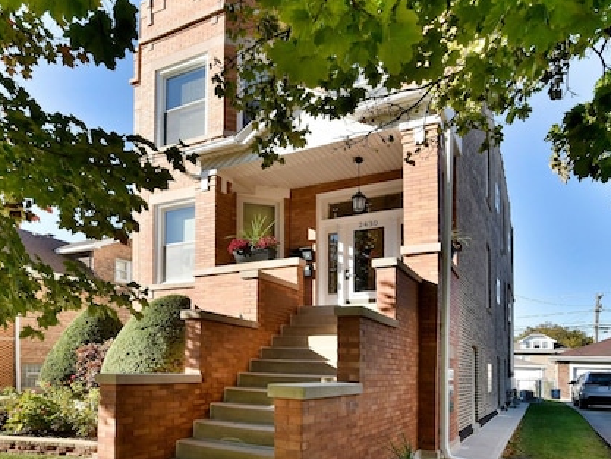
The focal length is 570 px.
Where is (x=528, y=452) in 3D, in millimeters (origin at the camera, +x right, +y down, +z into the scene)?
(4186, 4211, 11268)

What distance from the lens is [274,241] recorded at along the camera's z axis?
10654mm

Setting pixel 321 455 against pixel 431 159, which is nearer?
pixel 321 455

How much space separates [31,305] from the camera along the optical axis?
4311 mm

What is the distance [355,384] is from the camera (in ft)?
19.9

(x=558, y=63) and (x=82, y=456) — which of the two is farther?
(x=82, y=456)

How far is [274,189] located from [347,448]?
668 cm

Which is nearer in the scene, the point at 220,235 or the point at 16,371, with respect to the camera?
the point at 220,235

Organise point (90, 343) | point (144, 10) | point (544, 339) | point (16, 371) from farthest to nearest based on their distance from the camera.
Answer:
point (544, 339) → point (16, 371) → point (144, 10) → point (90, 343)

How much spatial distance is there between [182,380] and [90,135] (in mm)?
3733

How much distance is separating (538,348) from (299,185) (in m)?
50.7

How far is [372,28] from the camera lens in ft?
9.28

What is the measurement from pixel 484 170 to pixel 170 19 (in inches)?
337

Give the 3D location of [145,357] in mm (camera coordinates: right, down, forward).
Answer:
(-2348, 1869, 8284)

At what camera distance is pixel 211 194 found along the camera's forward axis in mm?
11118

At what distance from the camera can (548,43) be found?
3.26 meters

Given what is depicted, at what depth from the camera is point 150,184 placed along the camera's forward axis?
14.5ft

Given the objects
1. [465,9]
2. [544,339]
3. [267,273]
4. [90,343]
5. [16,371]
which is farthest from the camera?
[544,339]

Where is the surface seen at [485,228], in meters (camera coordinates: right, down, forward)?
(4.57, -0.04, 15.03)

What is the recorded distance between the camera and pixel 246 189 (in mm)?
11674

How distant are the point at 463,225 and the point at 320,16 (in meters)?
8.40

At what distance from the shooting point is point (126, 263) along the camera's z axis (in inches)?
917

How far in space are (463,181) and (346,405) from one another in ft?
20.1
